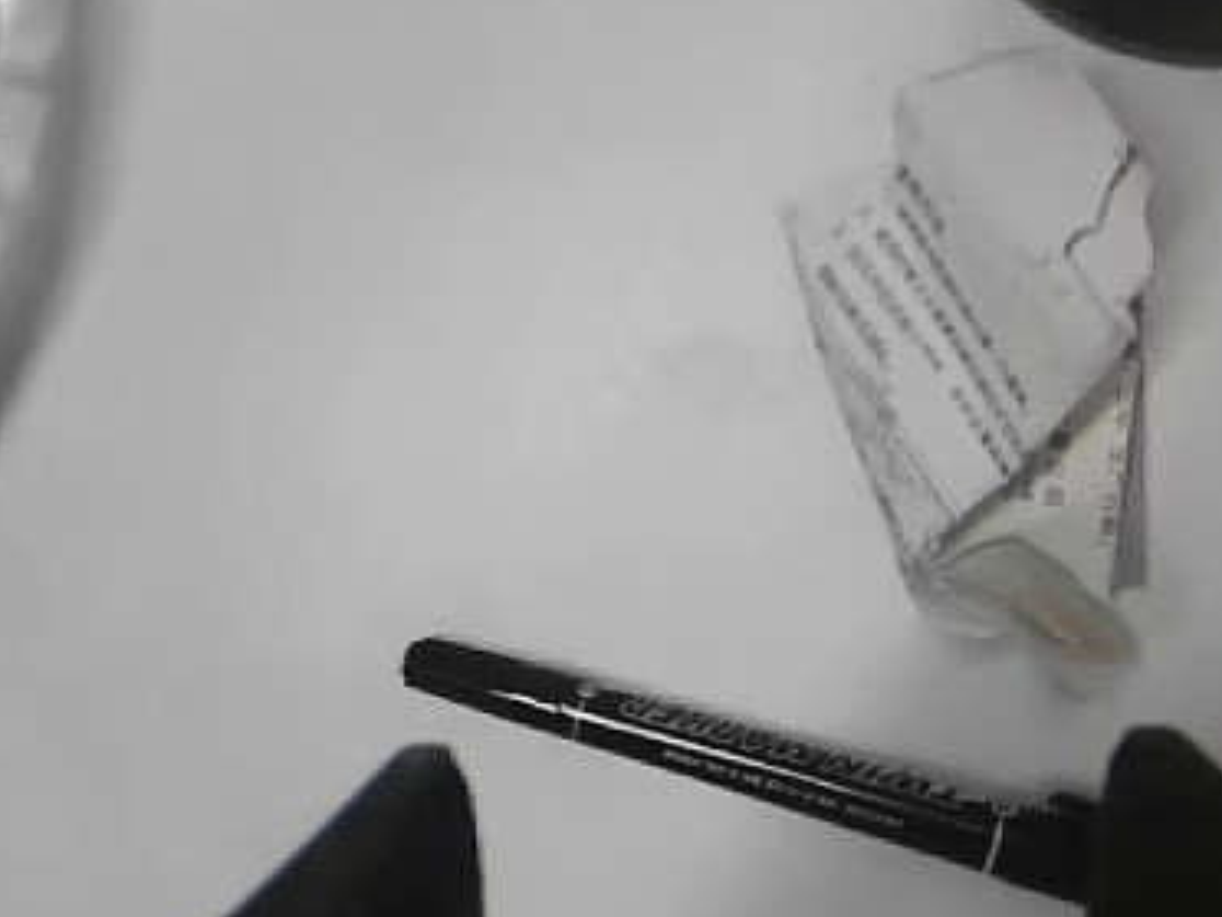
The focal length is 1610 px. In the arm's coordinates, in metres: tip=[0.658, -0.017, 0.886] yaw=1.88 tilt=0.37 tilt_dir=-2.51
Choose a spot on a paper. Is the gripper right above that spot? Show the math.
Paper: at (996, 356)
Where the gripper would land: (872, 634)
Error right in the picture ≈ 0.018 m
Error up in the picture ≈ 0.040 m
Picture right, in the arm's axes = (cos(yaw), sin(yaw)) = (cos(1.88), sin(1.88)) = (-0.304, 0.953)
Picture up, in the arm's axes = (-sin(yaw), cos(yaw)) = (-0.953, -0.304)
Move = error right × picture right + error up × picture up = 0.018 × (-0.304, 0.953) + 0.040 × (-0.953, -0.304) = (-0.044, 0.005) m
Goal = tip + move = (0.658, -0.017) + (-0.044, 0.005) = (0.614, -0.012) m
Length of the move = √((-0.044)² + 0.005²) = 0.044 m
Lined up (within 0.02 m)? 0.044 ≥ 0.02, so no
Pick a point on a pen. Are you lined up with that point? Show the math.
Pen: at (737, 751)
Where the gripper would land: (872, 634)
Error right in the picture ≈ -0.019 m
Error up in the picture ≈ -0.017 m
Picture right, in the arm's axes = (cos(yaw), sin(yaw)) = (cos(1.88), sin(1.88)) = (-0.304, 0.953)
Picture up, in the arm's axes = (-sin(yaw), cos(yaw)) = (-0.953, -0.304)
Move = error right × picture right + error up × picture up = -0.019 × (-0.304, 0.953) + (-0.017) × (-0.953, -0.304) = (0.022, -0.013) m
Goal = tip + move = (0.658, -0.017) + (0.022, -0.013) = (0.680, -0.030) m
Length of the move = √(0.022² + (-0.013)²) = 0.026 m
Lined up (within 0.02 m)? 0.026 ≥ 0.02, so no
